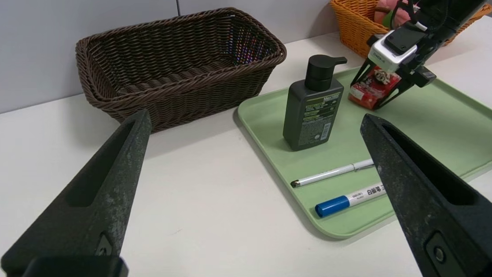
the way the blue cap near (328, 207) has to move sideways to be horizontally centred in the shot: left.
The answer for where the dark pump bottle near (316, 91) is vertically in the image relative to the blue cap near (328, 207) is up.
